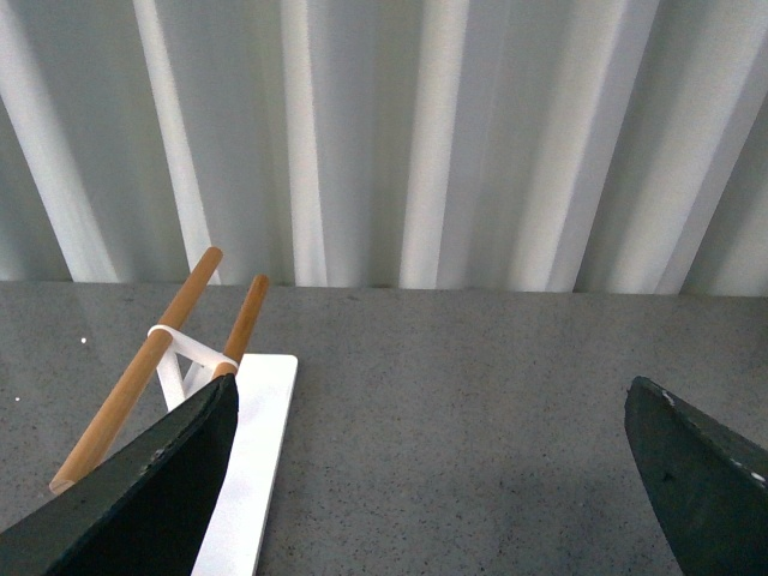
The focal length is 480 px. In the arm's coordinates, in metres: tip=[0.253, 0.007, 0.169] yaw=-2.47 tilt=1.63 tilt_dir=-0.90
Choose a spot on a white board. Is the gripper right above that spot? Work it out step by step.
White board: pixel (258, 456)
Spot straight below the gripper: below the image
Error right in the image ≈ -0.106 m
Error up in the image ≈ 0.221 m
Image right, in the arm's axes = (cos(yaw), sin(yaw)) = (cos(-2.47), sin(-2.47)) = (-0.783, -0.622)
Image up, in the arm's axes = (-sin(yaw), cos(yaw)) = (0.622, -0.783)
Move = error right · image right + error up · image up = -0.106 · (-0.783, -0.622) + 0.221 · (0.622, -0.783) = (0.220, -0.107) m
Goal = tip + move = (0.253, 0.007) + (0.220, -0.107) = (0.473, -0.100) m
Length of the move = √(0.220² + (-0.107)²) = 0.245 m
Lined up (within 0.02 m)? 0.245 ≥ 0.02, so no
